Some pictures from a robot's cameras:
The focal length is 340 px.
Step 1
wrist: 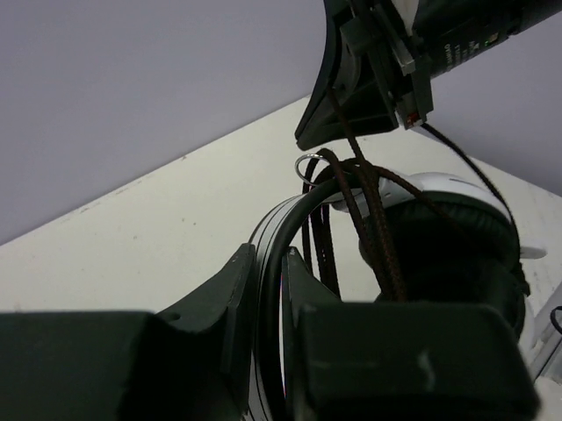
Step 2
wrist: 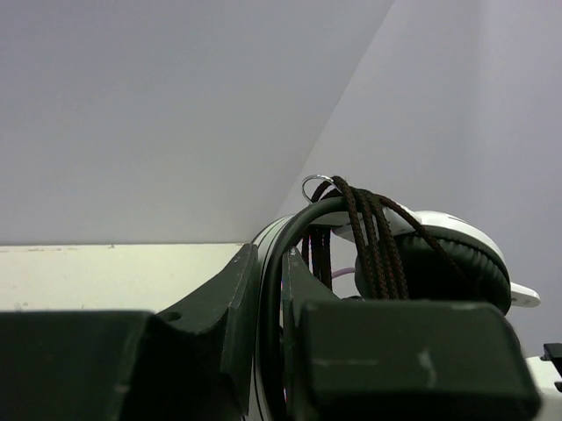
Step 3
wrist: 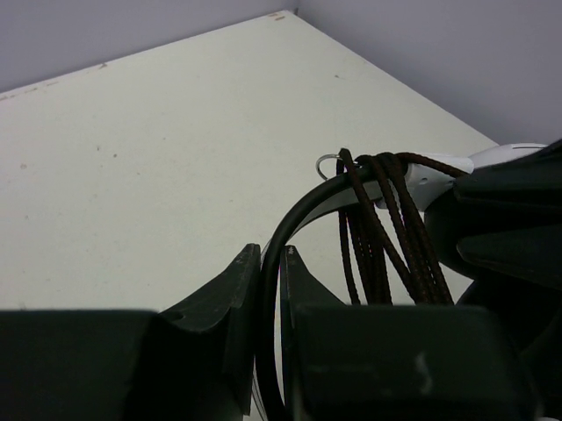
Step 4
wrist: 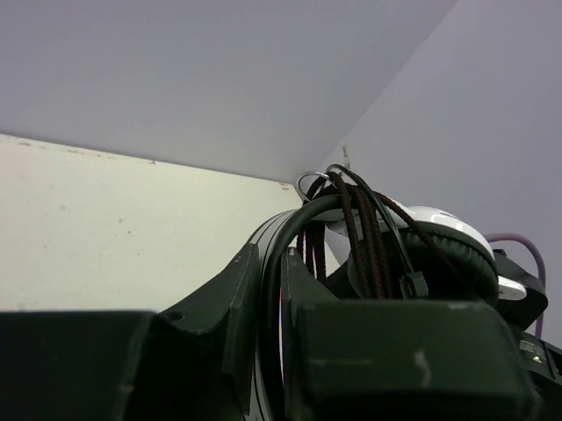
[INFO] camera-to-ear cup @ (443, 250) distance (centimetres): 20.8
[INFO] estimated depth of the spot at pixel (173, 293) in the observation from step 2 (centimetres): 79.5
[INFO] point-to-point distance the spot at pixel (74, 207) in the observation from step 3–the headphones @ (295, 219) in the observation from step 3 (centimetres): 36.7
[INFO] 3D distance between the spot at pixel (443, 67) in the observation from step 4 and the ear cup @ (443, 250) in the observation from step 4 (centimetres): 73.3
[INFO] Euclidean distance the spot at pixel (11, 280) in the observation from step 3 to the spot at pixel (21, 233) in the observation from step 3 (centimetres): 5.7
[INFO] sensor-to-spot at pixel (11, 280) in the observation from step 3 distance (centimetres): 34.7
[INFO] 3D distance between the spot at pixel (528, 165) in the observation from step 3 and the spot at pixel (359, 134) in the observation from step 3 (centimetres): 46.0
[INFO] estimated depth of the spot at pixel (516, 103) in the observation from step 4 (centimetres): 67.5
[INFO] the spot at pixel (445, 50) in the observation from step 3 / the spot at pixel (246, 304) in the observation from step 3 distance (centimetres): 70.8
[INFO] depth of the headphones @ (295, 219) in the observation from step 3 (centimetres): 14.4
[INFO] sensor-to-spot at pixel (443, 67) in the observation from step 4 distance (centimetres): 78.4
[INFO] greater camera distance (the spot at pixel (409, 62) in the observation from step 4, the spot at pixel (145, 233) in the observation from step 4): spot at pixel (409, 62) in the observation from step 4
